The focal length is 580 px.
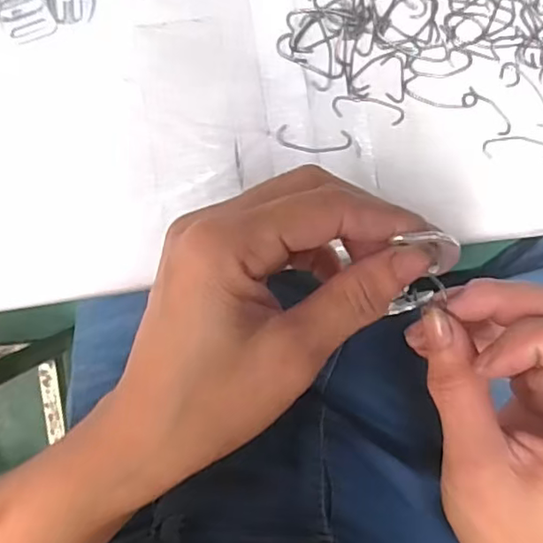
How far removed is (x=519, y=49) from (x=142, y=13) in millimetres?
207

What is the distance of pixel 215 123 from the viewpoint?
0.33 meters

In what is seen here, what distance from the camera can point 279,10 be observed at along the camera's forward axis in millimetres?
324

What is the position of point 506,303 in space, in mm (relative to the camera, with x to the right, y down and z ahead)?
(81, 12, 193)

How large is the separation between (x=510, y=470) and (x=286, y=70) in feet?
0.77

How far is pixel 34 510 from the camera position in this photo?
20.8 centimetres

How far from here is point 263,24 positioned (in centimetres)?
32.5

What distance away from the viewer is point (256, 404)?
178mm

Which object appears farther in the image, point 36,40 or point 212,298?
point 36,40

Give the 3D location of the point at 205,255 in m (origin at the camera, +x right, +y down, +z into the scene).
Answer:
(-0.018, -0.004, 0.174)

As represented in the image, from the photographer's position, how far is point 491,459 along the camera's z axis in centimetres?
18.8

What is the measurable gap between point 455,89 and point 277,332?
212mm

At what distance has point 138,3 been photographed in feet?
1.09

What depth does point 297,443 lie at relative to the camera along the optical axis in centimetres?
35.9

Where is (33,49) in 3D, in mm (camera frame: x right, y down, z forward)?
(-126, -118, 335)

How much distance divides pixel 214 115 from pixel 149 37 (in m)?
0.05

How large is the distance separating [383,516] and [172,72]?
0.28m

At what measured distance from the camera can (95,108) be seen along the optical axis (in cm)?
33.5
